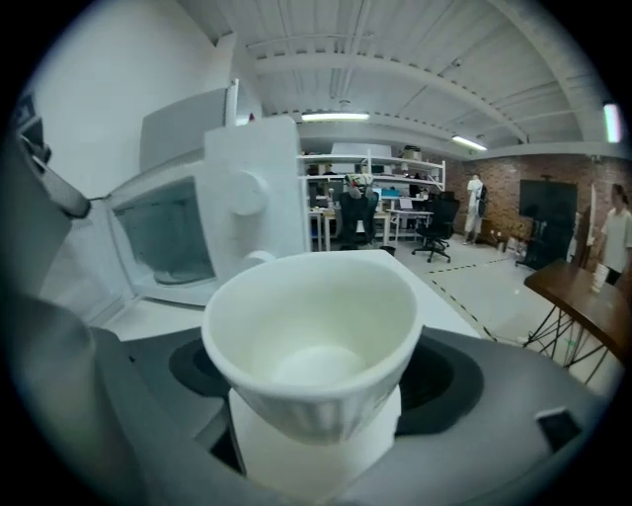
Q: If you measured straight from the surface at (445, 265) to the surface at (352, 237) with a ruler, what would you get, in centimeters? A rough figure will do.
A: Approximately 174cm.
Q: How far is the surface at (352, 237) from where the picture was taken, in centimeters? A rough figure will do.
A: I'd say 205cm.
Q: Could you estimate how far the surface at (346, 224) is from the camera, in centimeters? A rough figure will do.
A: Looks like 201cm.
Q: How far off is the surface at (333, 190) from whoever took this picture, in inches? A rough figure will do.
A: The surface at (333, 190) sits about 102in away.
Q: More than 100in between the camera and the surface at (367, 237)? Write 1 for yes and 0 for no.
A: 0
